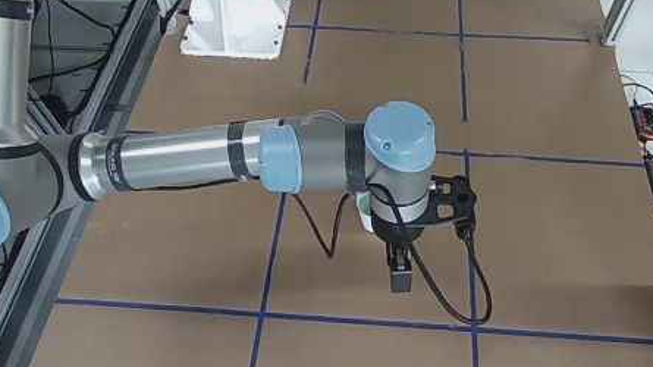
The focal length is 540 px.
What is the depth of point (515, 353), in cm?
98.1
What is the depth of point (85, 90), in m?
2.309
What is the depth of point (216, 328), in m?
1.008
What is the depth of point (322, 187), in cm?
59.7
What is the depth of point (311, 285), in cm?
105.4
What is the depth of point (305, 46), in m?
1.439
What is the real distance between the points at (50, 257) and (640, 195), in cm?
196.5
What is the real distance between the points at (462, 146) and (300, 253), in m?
0.450
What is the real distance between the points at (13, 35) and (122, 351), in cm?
62.7
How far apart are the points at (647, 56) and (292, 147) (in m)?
1.362
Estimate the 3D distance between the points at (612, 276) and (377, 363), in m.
0.492
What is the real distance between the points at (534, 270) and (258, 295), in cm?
54.3
